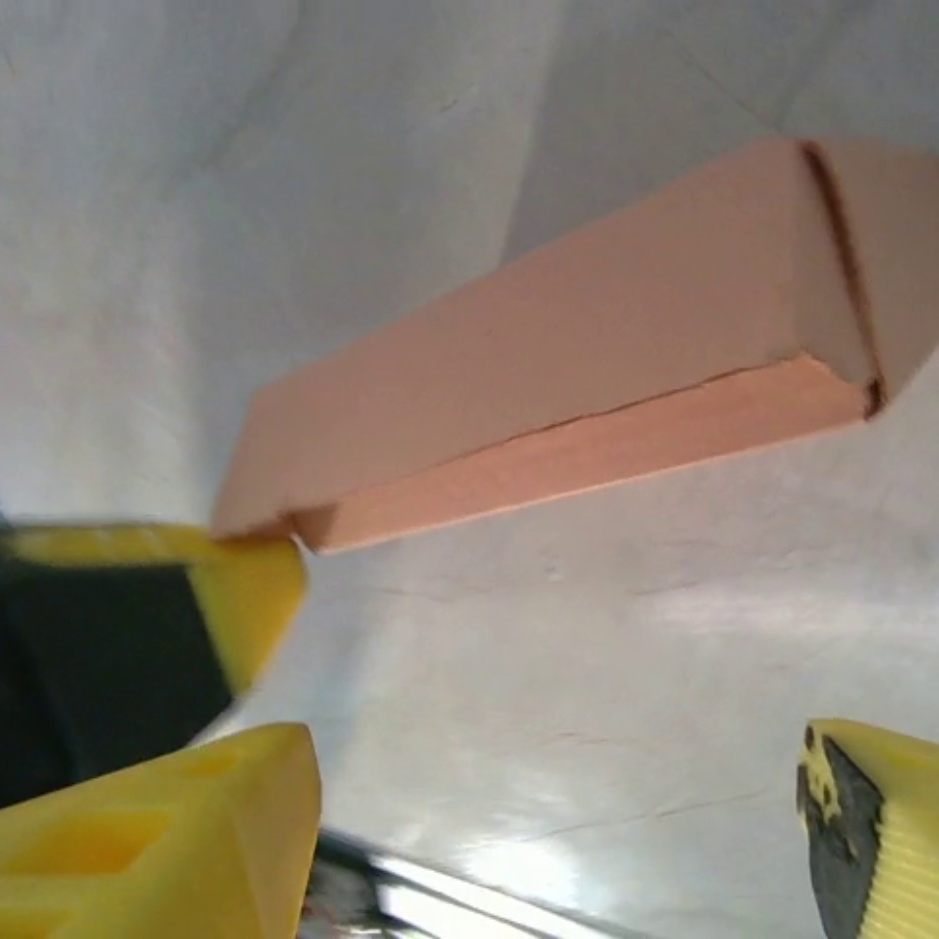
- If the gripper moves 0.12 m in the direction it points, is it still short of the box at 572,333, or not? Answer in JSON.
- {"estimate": false}
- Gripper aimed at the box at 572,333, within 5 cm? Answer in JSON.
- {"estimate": true}
